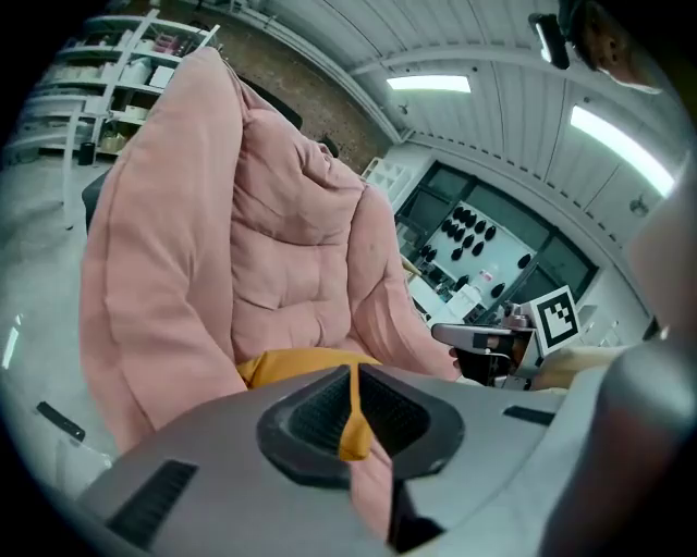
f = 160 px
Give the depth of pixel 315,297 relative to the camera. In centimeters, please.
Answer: 41.9 centimeters
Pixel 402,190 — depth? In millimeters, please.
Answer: 3028 millimeters
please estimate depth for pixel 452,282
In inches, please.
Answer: 104.3 inches
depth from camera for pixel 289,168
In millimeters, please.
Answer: 229 millimeters
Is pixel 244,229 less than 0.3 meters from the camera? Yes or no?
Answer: Yes
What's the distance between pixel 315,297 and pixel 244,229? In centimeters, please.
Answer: 24.1 centimeters
